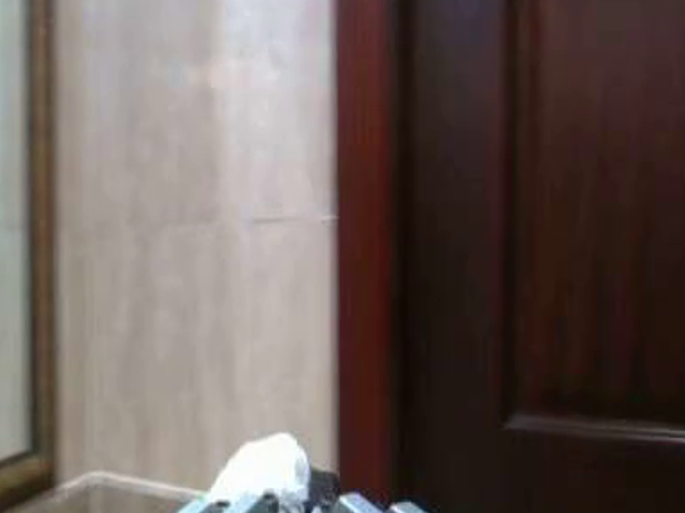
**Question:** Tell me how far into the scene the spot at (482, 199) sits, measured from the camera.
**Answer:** About 78.0 centimetres

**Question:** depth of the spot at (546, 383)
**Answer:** About 76.1 centimetres

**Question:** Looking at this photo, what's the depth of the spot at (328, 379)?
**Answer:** About 73.9 centimetres

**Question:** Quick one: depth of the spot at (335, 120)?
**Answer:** About 72.0 centimetres

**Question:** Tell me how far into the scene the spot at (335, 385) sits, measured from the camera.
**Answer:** About 72.2 centimetres

